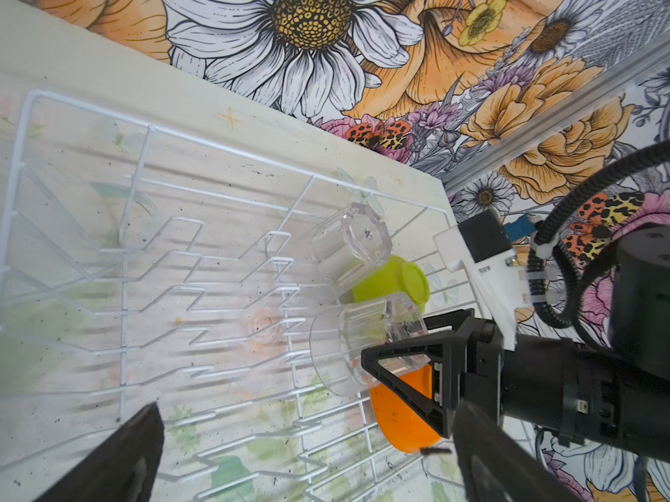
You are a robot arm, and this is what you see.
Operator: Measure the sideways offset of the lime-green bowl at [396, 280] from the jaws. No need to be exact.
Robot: Right by 110 millimeters
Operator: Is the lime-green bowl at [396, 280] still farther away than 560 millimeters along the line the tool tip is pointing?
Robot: No
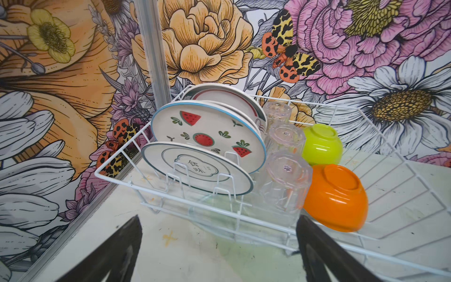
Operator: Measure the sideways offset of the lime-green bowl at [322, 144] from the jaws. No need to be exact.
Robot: Right by 231 millimeters
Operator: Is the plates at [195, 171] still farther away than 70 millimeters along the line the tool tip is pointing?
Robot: Yes
